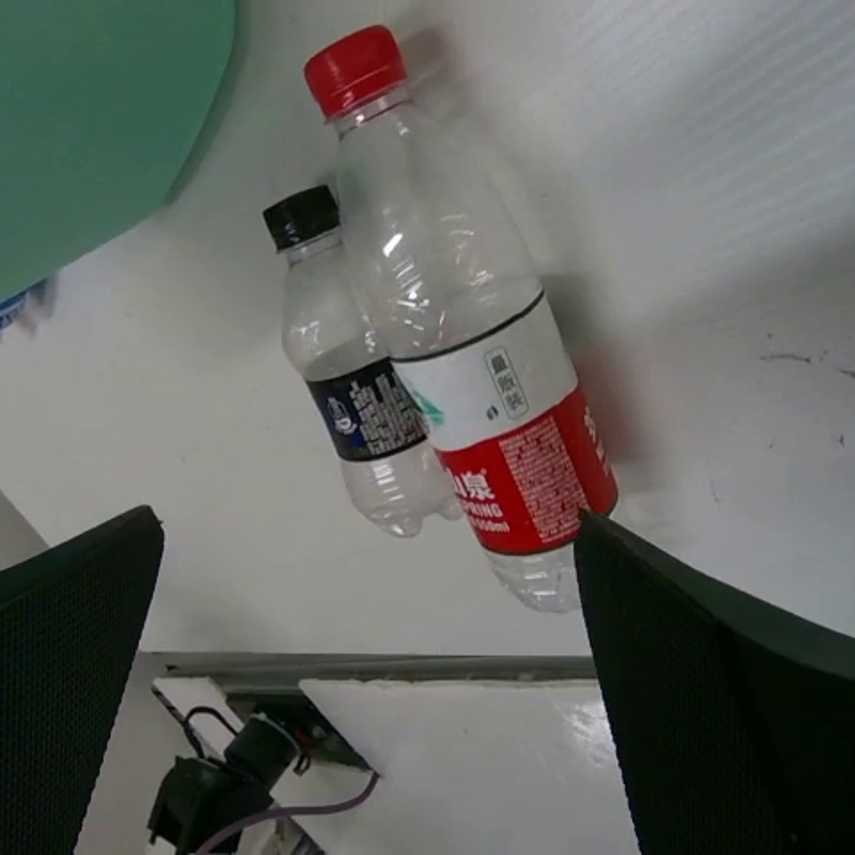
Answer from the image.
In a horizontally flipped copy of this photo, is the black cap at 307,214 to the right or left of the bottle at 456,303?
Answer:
right
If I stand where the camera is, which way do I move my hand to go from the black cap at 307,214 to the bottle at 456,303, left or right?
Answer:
right
